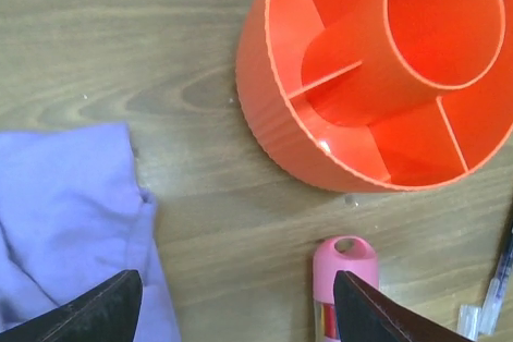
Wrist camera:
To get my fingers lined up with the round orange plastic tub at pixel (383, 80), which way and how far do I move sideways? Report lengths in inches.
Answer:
Right: 2.6in
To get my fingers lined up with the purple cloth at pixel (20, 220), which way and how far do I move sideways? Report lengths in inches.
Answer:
Left: 4.7in
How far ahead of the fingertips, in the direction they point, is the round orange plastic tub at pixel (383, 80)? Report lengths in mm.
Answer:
Approx. 94mm
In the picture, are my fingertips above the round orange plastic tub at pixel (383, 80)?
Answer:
No
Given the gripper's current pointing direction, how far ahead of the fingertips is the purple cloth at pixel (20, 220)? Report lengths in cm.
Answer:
Approx. 6.8cm
